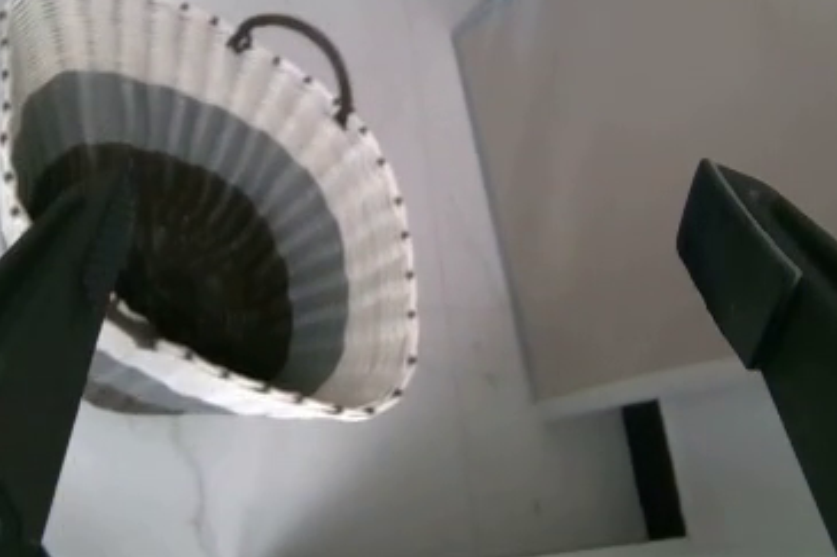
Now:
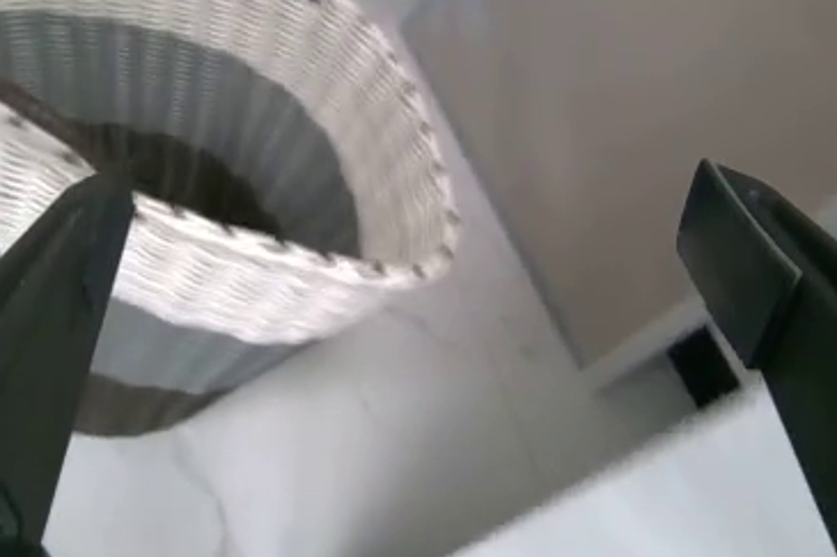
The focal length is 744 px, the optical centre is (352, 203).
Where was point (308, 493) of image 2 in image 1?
[273, 480]
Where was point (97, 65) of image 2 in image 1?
[155, 113]
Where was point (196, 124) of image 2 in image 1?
[233, 169]
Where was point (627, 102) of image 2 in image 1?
[634, 186]
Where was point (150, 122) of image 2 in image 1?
[194, 157]
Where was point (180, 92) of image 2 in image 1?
[223, 146]
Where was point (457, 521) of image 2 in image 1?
[391, 520]
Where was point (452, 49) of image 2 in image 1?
[496, 71]
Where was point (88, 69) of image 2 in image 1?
[146, 118]
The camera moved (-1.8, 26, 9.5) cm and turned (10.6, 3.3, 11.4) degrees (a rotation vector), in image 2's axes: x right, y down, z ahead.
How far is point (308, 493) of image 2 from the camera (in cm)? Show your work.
Match in image 1: (273, 480)
Lens distortion: small
With the camera's turn undone = (273, 480) rotated by (-10.6, -3.3, -11.4) degrees = (297, 668)
Disparity in y = 668 - 493 = 175 px
Pixels from centre = 668 - 203 = 465 px
Depth = (focal length * move down - pixels from centre * move ahead) / disparity = (744 * 26 - 465 * 9.5) / 175 = (19344 - 4417.5) / 175 = 14926.5 / 175 = 85.3 cm
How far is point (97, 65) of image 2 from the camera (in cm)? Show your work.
Match in image 1: (155, 113)
Lens distortion: small
With the camera's turn undone = (155, 113) rotated by (-10.6, -3.3, -11.4) degrees = (108, 296)
Disparity in y = 296 - 65 = 231 px
Pixels from centre = 296 - 203 = 93 px
Depth = (focal length * move down - pixels from centre * move ahead) / disparity = (744 * 26 - 93 * 9.5) / 231 = (19344 - 883.5) / 231 = 18460.5 / 231 = 79.9 cm
